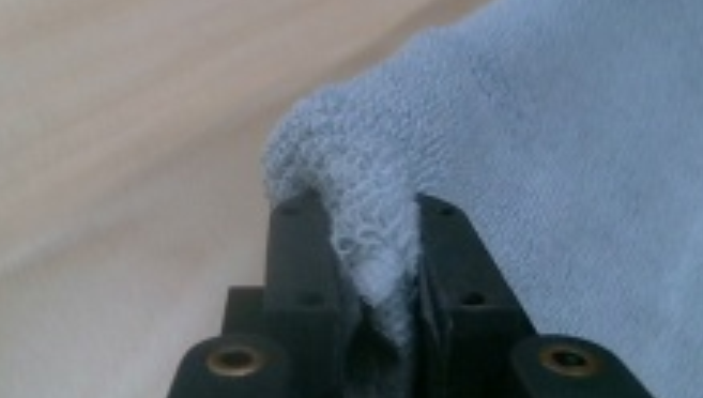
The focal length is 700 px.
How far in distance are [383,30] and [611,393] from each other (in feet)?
0.679

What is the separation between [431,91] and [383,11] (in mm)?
117

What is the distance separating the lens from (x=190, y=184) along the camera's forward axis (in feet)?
0.587

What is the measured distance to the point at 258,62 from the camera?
21.9 centimetres

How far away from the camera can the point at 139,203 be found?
0.169 meters

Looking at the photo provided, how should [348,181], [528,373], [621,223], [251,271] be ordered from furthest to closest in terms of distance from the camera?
[621,223]
[251,271]
[348,181]
[528,373]

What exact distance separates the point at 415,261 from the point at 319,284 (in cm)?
1.9

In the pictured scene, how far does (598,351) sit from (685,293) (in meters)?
0.159

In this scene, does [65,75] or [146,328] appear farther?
[65,75]

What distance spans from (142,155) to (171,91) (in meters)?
0.026

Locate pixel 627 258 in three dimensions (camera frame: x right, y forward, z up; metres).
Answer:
(0.079, 0.208, -0.017)

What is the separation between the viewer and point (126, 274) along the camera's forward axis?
15.6cm

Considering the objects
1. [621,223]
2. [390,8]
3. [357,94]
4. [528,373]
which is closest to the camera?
[528,373]

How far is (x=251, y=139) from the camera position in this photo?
7.79 inches

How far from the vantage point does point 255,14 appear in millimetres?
233

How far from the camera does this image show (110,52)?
0.195 metres

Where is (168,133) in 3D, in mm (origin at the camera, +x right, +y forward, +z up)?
(-50, 186, 18)

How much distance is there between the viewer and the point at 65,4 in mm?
199

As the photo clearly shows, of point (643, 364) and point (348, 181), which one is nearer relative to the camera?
point (348, 181)

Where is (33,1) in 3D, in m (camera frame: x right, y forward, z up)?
(-0.092, 0.195, 0.058)

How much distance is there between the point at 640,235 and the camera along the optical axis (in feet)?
0.712

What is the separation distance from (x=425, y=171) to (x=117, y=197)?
7.8 cm
